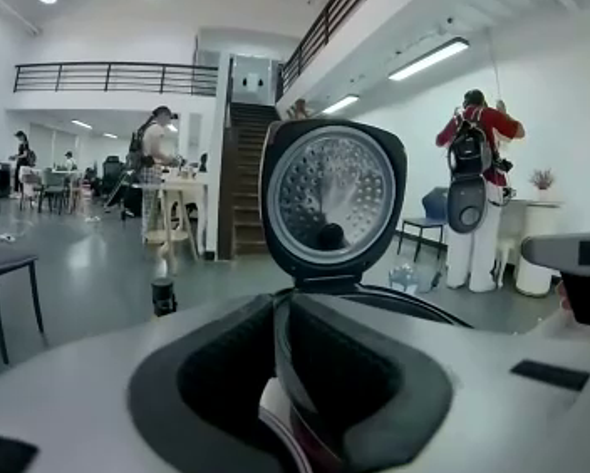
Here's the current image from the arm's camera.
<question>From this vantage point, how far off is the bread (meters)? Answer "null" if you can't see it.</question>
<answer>null</answer>
<question>What's the depth to the lid (meters)? Answer "null" if you can't see it.</question>
<answer>0.42 metres</answer>
<question>What is the depth value of point (483,52) (meters)?</question>
<answer>1.96 metres</answer>
